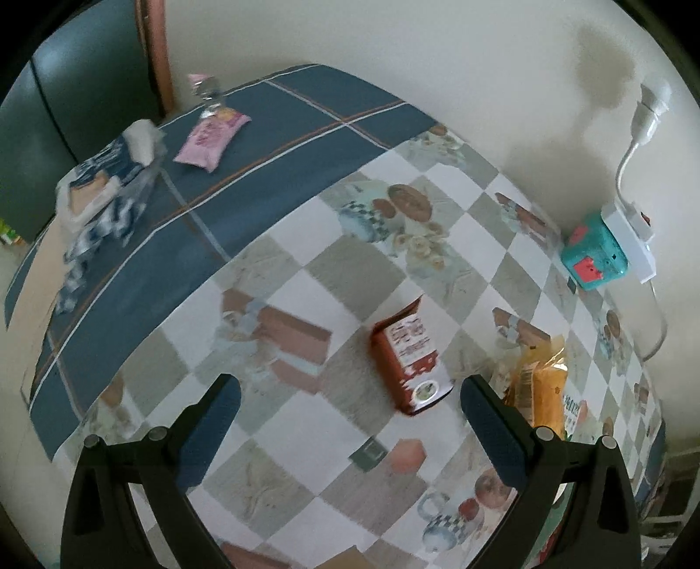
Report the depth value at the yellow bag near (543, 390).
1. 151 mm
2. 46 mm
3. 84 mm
1.
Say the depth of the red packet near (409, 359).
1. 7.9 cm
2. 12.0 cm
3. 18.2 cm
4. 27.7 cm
3.
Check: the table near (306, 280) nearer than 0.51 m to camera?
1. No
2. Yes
2.
